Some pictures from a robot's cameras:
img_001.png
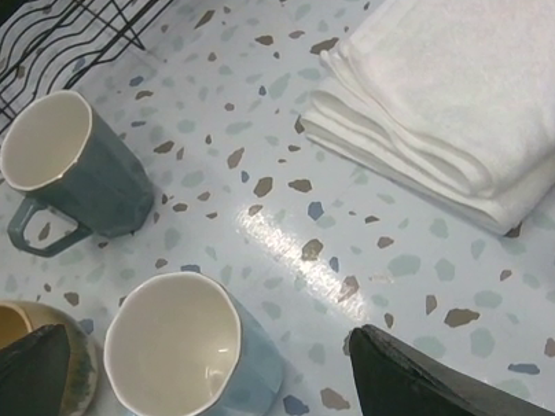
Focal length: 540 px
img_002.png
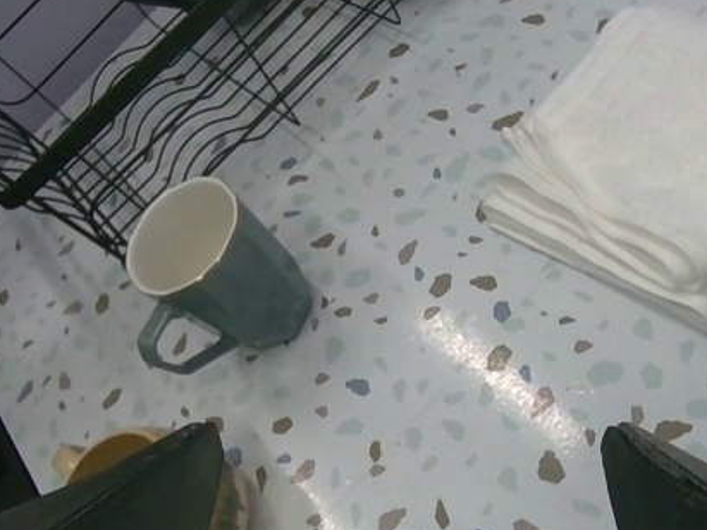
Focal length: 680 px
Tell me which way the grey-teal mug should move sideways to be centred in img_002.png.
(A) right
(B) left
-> (A)
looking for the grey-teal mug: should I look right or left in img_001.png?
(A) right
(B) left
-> (B)
